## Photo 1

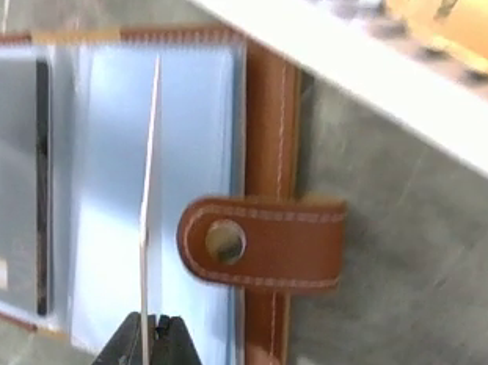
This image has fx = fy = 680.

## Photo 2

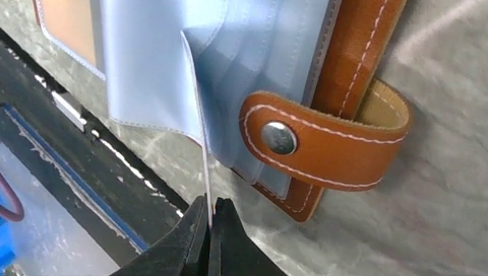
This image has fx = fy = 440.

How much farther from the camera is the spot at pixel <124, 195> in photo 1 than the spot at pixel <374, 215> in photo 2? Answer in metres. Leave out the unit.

0.064

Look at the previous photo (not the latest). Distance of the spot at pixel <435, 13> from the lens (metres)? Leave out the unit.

0.140

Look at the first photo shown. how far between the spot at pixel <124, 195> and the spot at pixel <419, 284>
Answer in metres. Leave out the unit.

0.086

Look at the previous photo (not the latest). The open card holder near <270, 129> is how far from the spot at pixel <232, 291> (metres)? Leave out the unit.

0.043

